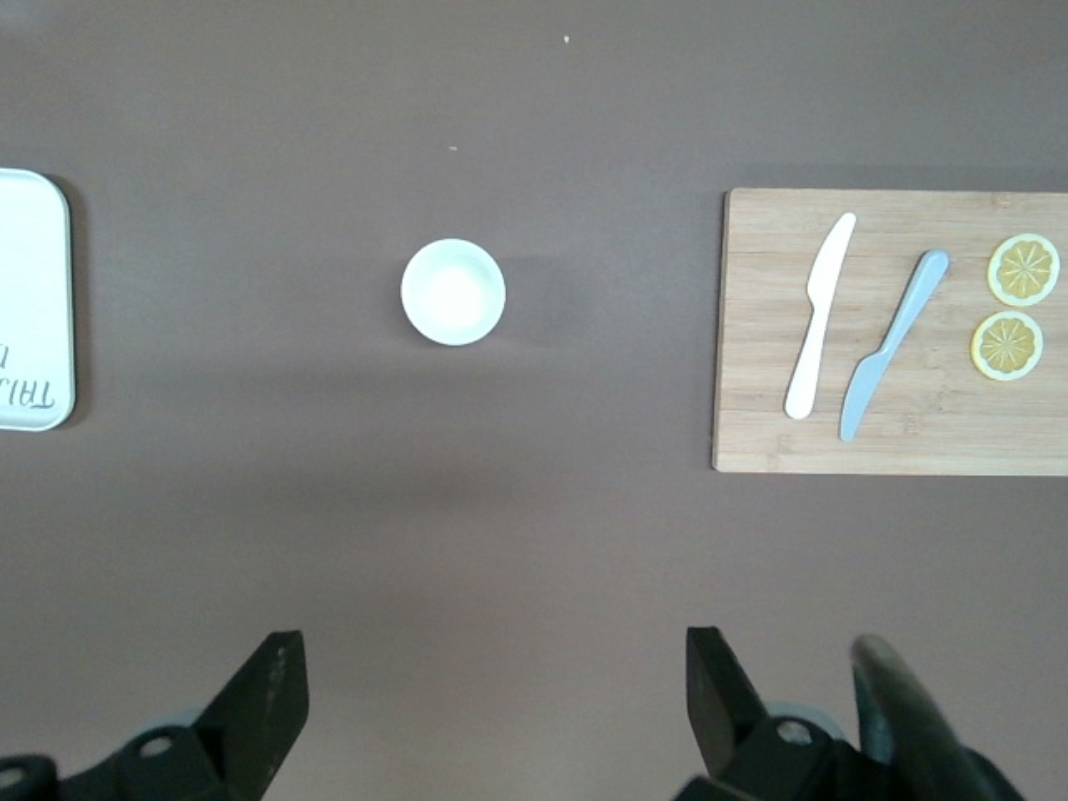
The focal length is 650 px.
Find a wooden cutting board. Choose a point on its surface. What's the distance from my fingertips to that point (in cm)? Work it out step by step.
Where the fingertips would meet: at (495, 638), depth ≈ 16.4 cm
Wooden cutting board: at (751, 334), depth ≈ 53.9 cm
Forward = object depth - fingertip depth = 53.9 - 16.4 = 37.5 cm
Right of the fingertips ≈ 18.9 cm
Down from the fingertips ≈ -11.7 cm
Distance = sqrt(forward^2 + right^2 + down^2) = sqrt(37.5^2 + 18.9^2 + (-11.7)^2) = 43.6 cm
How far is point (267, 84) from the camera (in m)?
0.529
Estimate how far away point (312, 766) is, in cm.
61.3
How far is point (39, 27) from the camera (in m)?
0.525
